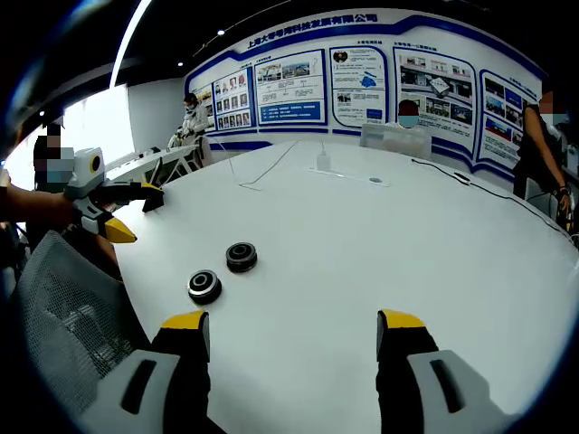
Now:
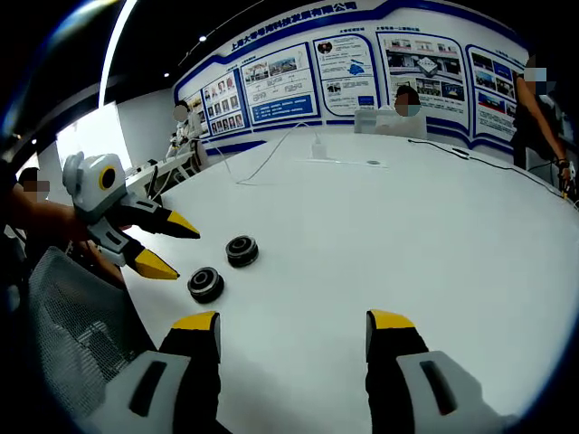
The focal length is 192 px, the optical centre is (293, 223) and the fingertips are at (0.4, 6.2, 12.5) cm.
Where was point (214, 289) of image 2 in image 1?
[212, 292]
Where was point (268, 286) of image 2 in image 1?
[265, 294]
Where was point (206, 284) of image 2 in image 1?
[205, 287]
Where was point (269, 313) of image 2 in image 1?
[265, 320]
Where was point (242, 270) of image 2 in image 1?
[241, 276]
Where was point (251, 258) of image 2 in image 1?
[250, 265]
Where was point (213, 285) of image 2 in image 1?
[212, 288]
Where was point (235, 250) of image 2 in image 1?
[235, 256]
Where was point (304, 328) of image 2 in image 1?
[299, 338]
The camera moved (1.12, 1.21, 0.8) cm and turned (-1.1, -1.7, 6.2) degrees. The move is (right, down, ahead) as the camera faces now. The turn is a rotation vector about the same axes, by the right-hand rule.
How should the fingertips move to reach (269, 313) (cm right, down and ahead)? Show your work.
In image 1: (265, 320)
Lens distortion: too large to triangulate
Estimated depth ≈ 17.3 cm
Right of the camera ≈ -2.4 cm
Down from the camera ≈ 8.8 cm
Offset = (right, down, depth) - fingertips = (-2.4, 8.8, 17.3) - (0.4, 6.2, 12.5) = (-2.8, 2.6, 4.8) cm
Between the fingers? no
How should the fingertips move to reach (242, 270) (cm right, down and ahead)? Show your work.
In image 1: (241, 276)
Lens distortion: small
Without the rotation = (241, 276) rotated by (1.1, 1.7, -6.2) degrees = (253, 277)
Disparity in x = 253 - 242 = 11 px
Pixels from centre = 253 - 293 = -40 px
Depth = (focal length * move right - pixels from centre * move ahead) / disparity = (192 * 1.12 - (-40) * 0.8) / 11 = (215.04 - (-32)) / 11 = 247.04 / 11 = 22.5 cm
Right of the camera ≈ -6.2 cm
Down from the camera ≈ 5.8 cm
Offset = (right, down, depth) - fingertips = (-6.2, 5.8, 22.5) - (0.4, 6.2, 12.5) = (-6.6, -0.4, 10.0) cm
Between the fingers? no
